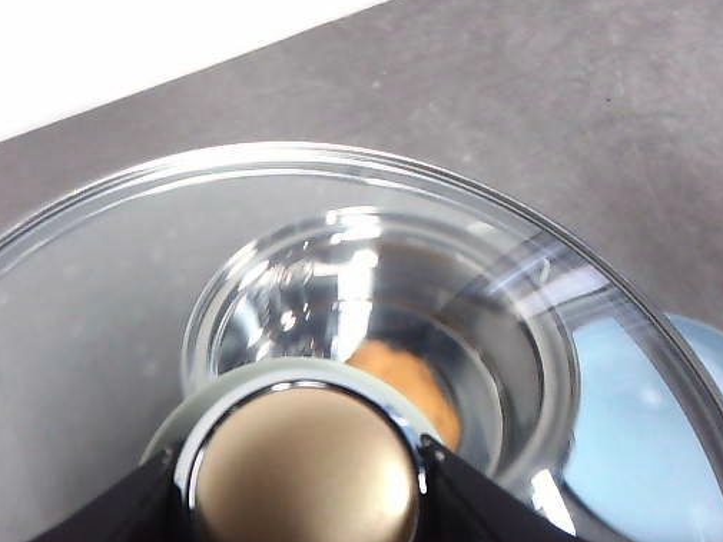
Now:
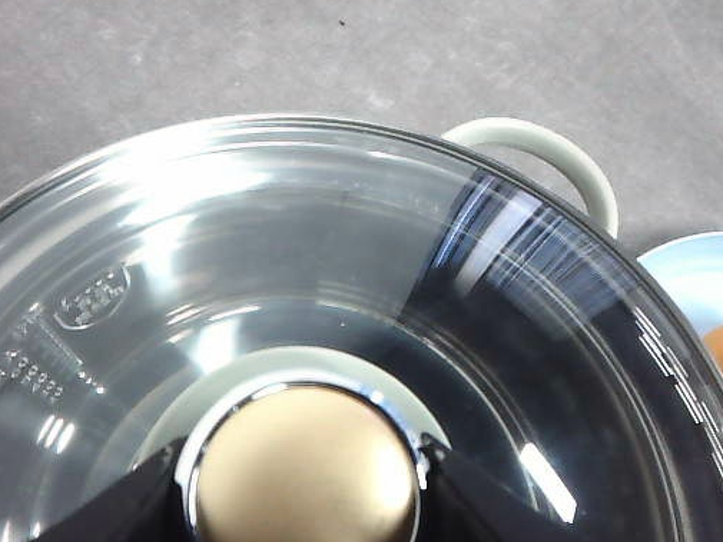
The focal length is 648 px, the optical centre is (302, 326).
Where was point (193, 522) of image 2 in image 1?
moved
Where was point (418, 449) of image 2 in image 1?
on the gripper
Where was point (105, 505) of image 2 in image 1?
on the gripper
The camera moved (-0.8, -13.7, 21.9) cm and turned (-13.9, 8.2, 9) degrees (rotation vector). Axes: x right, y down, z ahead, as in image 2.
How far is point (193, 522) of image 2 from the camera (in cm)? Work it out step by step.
Same point in image 1: it moved, so can't triangulate
Estimated depth ≈ 10.6 cm
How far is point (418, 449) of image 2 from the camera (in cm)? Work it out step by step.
Same point in image 1: it moves with the camera, so can't triangulate
Estimated depth ≈ 11.7 cm
